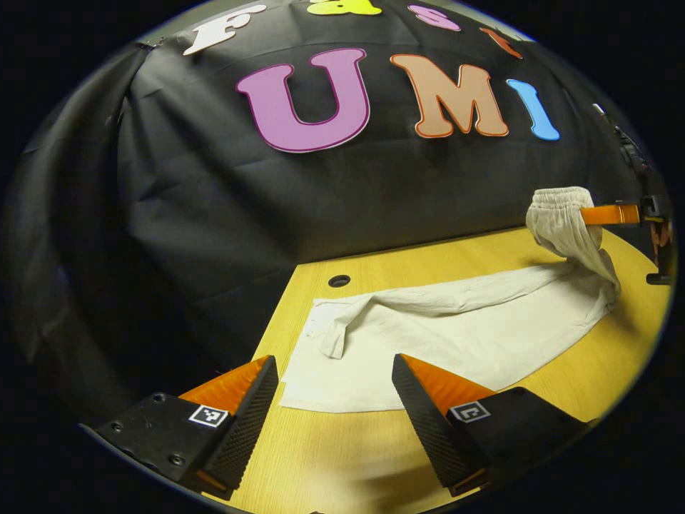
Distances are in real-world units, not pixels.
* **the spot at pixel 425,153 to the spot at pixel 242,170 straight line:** 17.3 inches.
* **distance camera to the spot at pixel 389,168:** 19.4 inches.
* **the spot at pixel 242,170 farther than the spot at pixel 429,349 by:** 8.4 inches.
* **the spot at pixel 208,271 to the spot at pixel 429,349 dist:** 22.3 inches.
